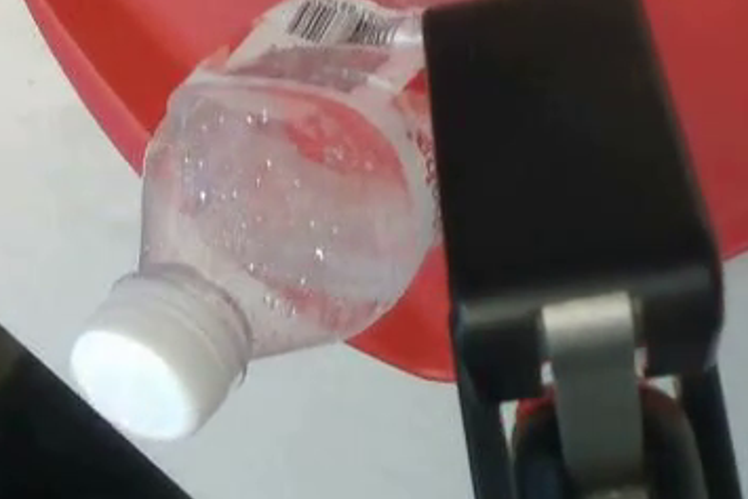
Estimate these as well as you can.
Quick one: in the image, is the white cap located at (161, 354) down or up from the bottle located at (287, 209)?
down
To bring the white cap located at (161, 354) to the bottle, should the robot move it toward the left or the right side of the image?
right
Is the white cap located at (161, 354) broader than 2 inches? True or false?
false
